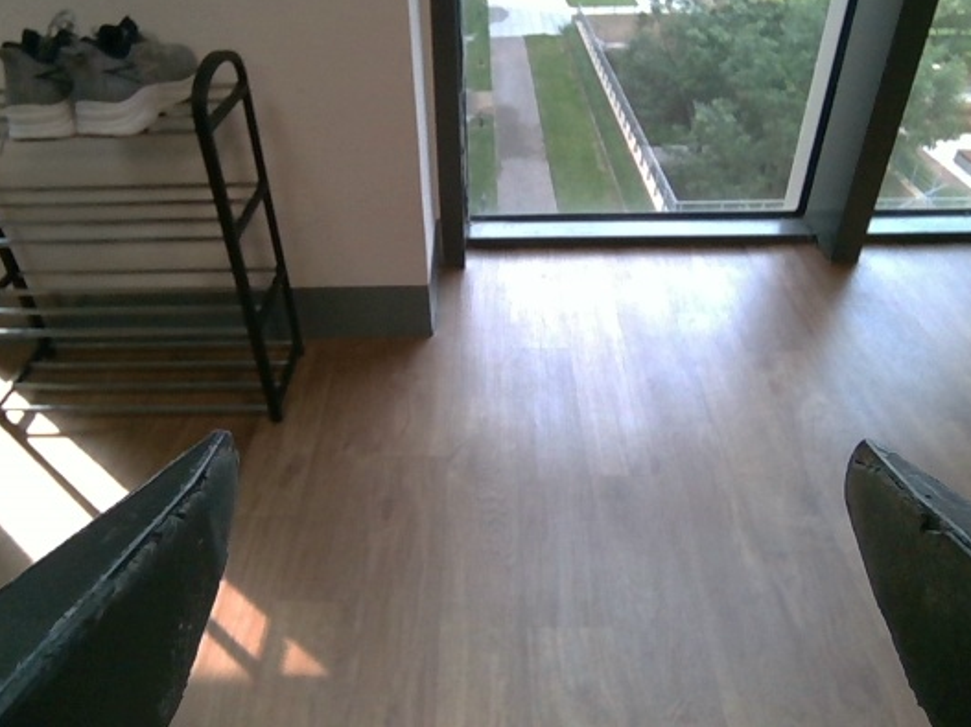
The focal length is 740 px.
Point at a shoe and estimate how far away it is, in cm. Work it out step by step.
Position in the image: (128, 74)
Edges: (120, 22), (143, 128)
Apparent size = √((143 − 120)² + (128 − 22)²) = 108 px
Actual size ≈ 13.7 cm
Depth = focal length × actual size / apparent size = 740 × 13.7 / 108 = 93.9 cm
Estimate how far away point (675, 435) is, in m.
1.152
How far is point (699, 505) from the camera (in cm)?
103.7
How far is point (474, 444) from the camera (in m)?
1.134
